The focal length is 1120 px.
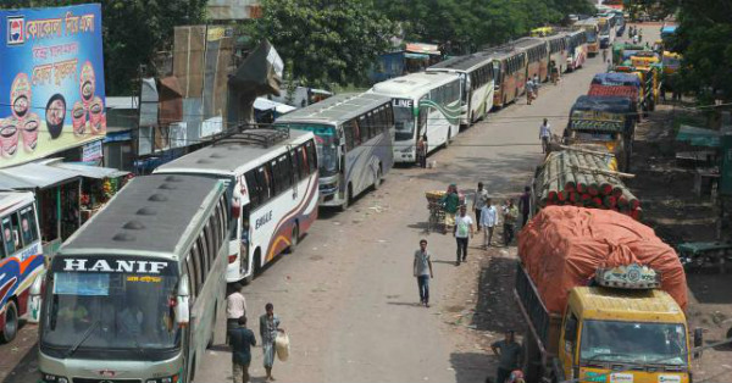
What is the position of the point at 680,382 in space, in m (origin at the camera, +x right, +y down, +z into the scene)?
(3.94, 2.39, 14.09)

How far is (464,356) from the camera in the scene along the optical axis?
1895 centimetres

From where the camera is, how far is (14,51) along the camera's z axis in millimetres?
26500

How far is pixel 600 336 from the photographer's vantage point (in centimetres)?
1453

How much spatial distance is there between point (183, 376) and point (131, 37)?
32517 mm

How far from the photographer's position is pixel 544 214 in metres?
19.2

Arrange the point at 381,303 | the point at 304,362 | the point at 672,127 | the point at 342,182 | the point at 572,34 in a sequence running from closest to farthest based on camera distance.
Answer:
the point at 304,362 < the point at 381,303 < the point at 342,182 < the point at 672,127 < the point at 572,34

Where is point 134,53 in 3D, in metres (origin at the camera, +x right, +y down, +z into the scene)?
(-9.42, -5.64, 45.81)

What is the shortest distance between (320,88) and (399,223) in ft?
58.2

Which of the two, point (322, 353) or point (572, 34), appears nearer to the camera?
point (322, 353)

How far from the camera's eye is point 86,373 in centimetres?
1387

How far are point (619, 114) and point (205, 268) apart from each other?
2187 centimetres

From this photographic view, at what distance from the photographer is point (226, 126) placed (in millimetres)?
37188

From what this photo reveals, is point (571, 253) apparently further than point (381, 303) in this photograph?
No

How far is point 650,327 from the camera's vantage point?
14.5m

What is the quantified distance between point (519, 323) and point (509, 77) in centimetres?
3430

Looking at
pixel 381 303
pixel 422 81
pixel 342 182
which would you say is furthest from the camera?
pixel 422 81

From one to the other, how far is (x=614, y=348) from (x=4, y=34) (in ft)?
56.9

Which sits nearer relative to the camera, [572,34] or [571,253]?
[571,253]

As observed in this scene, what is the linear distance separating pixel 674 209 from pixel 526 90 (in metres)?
26.7

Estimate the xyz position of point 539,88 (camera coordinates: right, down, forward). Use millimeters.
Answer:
(10003, -5932, 64688)

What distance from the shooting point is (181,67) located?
34.4 metres

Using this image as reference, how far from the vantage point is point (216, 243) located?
18.5 meters
